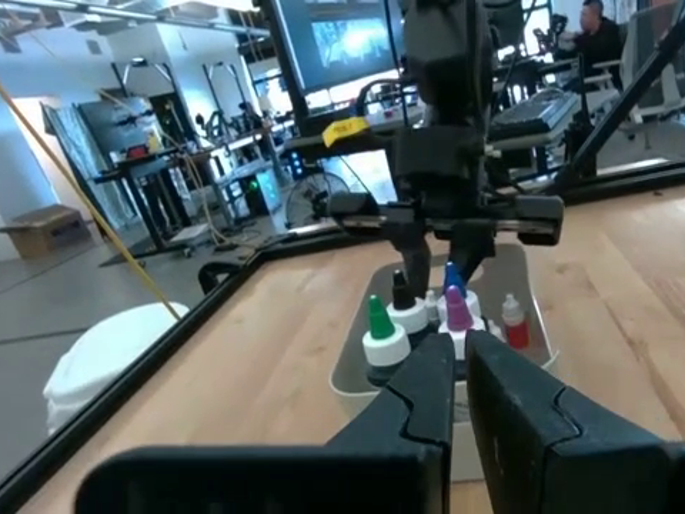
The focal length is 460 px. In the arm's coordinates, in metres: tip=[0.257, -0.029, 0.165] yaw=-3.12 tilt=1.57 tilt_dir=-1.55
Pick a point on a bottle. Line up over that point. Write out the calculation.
Bottle: pixel (386, 343)
Where the gripper would land: below the image
Offset right in the image ≈ -0.041 m
Offset up in the image ≈ 0.145 m
Image right, in the arm's axes = (cos(yaw), sin(yaw)) = (cos(-3.12), sin(-3.12)) = (-1.000, -0.022)
Image up, in the arm's axes = (-sin(yaw), cos(yaw)) = (0.022, -1.000)
Move = offset right * image right + offset up * image up = -0.041 * (-1.000, -0.022) + 0.145 * (0.022, -1.000) = (0.044, -0.144) m
Target = tip + move = (0.257, -0.029) + (0.044, -0.144) = (0.301, -0.173) m
Length of the move = sqrt(0.044^2 + (-0.144)^2) = 0.151 m
Lined up already (within 0.02 m)? 0.151 >= 0.02, so no
